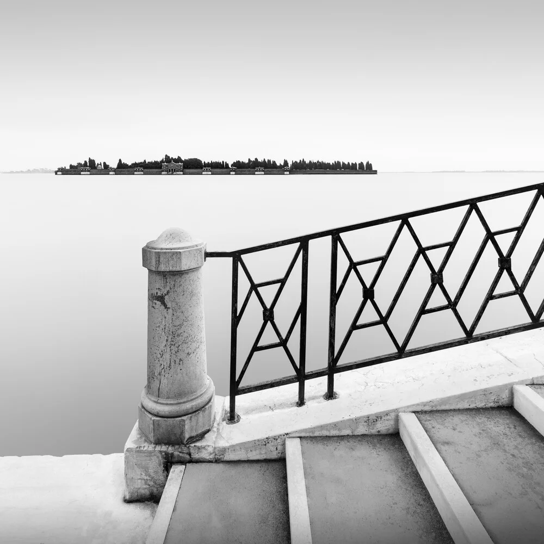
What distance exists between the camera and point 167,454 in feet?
7.89

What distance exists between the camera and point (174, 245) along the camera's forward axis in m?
2.33

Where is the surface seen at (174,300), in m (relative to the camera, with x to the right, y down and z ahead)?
(-0.62, 0.18, 2.36)

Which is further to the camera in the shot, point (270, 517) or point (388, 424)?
point (388, 424)

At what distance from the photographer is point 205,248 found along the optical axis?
2477 mm

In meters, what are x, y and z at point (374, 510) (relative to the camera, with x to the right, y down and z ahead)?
(0.56, 1.30, 2.02)

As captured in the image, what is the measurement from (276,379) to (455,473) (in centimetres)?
122

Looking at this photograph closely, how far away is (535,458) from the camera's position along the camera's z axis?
2145mm

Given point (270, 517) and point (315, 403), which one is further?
point (315, 403)

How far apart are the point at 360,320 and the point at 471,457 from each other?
1112 centimetres

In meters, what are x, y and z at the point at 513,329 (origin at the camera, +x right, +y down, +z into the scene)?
(1.83, 0.44, 2.80)

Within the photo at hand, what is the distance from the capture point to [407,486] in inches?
84.8

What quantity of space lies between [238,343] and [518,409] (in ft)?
32.5

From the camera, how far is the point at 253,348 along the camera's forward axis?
2.67 metres

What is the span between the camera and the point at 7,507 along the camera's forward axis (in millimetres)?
2434

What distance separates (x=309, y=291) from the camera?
59.5 feet

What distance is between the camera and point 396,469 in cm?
227

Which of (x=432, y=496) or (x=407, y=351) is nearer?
(x=432, y=496)

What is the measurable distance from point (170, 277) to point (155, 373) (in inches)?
25.5

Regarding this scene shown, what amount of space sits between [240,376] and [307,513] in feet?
3.17

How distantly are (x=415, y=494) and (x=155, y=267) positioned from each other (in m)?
2.02
